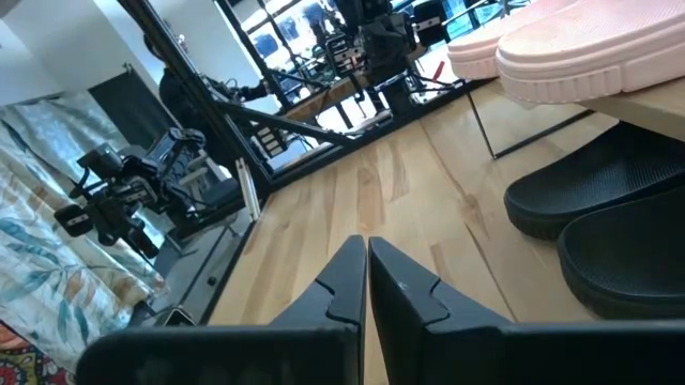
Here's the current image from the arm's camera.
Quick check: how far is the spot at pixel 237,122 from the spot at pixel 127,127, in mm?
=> 3172 millimetres.
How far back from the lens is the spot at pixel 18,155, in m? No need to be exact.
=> 2.44 metres.
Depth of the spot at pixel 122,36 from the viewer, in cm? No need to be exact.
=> 314 centimetres.
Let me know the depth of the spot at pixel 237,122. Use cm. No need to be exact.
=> 79 centimetres.
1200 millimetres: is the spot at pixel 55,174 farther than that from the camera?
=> Yes.
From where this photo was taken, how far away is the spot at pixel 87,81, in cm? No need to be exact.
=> 323 centimetres.
